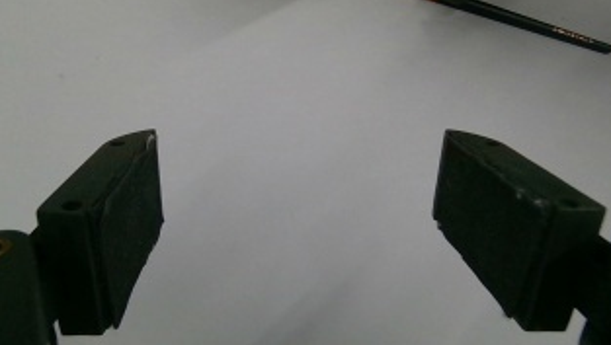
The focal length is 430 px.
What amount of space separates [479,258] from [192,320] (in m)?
0.098

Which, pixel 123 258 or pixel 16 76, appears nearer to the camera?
pixel 123 258

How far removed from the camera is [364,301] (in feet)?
0.521

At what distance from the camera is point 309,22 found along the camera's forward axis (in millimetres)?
255

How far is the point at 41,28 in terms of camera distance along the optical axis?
8.75 inches

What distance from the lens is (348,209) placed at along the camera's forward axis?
0.181m

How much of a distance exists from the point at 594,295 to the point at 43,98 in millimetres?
218

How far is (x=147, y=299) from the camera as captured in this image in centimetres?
14.7

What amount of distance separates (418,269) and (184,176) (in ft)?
0.337

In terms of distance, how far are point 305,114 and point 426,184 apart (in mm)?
66

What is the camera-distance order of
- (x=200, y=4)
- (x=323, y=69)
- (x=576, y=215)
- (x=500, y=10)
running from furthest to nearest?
(x=500, y=10) > (x=200, y=4) > (x=323, y=69) > (x=576, y=215)

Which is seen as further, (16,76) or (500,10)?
(500,10)

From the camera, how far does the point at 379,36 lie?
254mm

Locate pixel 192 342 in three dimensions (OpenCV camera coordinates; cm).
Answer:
(-3.8, 5.7, 14.2)

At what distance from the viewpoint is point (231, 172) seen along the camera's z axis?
0.183m

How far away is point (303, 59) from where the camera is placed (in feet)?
0.765

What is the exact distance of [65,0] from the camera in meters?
0.239

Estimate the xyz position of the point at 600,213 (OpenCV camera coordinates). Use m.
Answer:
(0.051, 0.007, 0.077)

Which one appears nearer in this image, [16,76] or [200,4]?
[16,76]

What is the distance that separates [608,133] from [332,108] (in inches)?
5.67

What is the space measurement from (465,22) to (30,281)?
28.1 centimetres

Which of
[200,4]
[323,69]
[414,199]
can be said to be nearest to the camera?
[414,199]

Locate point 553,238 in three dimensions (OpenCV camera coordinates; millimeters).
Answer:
(43, 12, 78)
